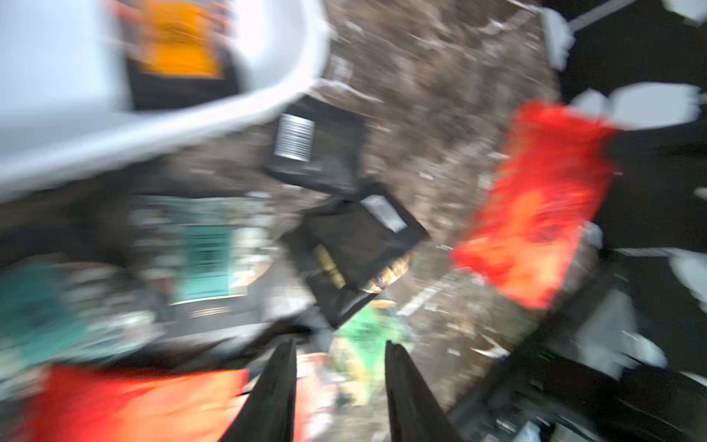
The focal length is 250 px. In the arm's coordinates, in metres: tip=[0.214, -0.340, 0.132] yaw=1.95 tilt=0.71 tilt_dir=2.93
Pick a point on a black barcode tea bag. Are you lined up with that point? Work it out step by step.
Black barcode tea bag: at (320, 134)
Spot straight below the gripper: (285, 296)
Offset right in the image ≈ 0.025 m
Offset up in the image ≈ 0.129 m
Image right, in the arm's axes = (cos(yaw), sin(yaw)) = (cos(1.95), sin(1.95)) = (-0.370, 0.929)
Image up, in the arm's axes = (-sin(yaw), cos(yaw)) = (-0.929, -0.370)
Move = offset right × image right + offset up × image up = 0.025 × (-0.370, 0.929) + 0.129 × (-0.929, -0.370) = (-0.129, -0.025) m
New position = tip + move = (0.214, -0.340) + (-0.129, -0.025) = (0.085, -0.365) m
Distance to move = √((-0.129)² + (-0.025)²) = 0.131 m
Lined up (within 0.02 m)? 0.131 ≥ 0.02, so no
